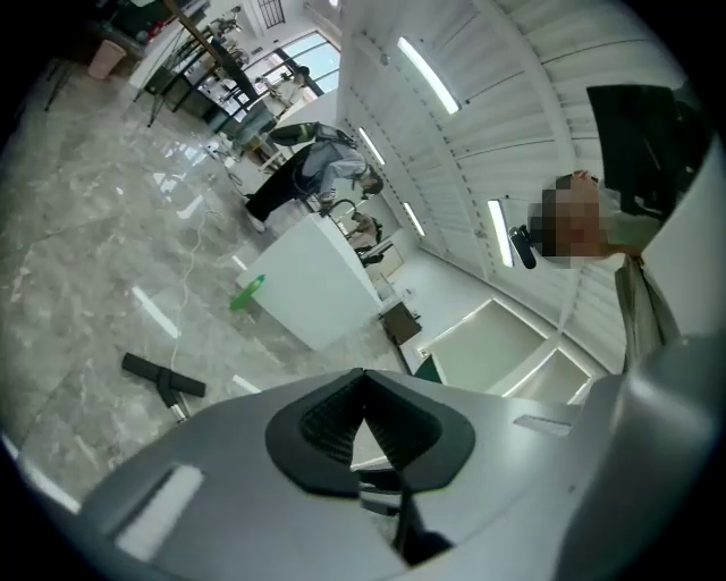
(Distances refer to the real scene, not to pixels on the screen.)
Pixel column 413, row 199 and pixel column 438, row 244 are 1.44 m apart.
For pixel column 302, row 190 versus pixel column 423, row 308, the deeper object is pixel column 423, row 308.
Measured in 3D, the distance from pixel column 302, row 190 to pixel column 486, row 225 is 3.06 m.
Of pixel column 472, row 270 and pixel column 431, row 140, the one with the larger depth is pixel column 472, row 270.
